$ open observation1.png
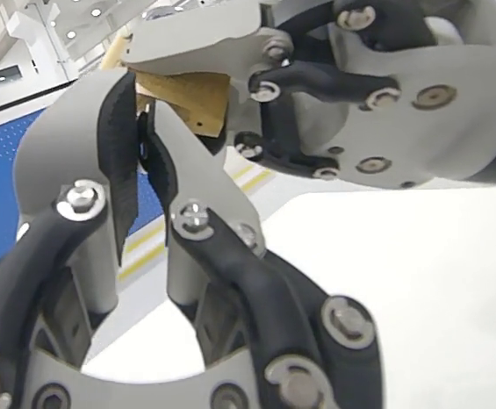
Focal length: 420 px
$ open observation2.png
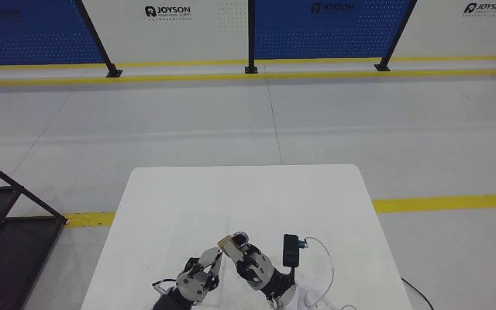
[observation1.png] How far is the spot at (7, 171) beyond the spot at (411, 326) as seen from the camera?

152.3 centimetres

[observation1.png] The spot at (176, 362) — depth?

53.0 centimetres

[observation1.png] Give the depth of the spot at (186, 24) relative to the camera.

13.2 centimetres

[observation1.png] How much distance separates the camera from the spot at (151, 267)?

227.6 centimetres

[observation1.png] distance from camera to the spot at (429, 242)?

58.8 centimetres

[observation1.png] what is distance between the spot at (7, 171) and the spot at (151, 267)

90.8 centimetres

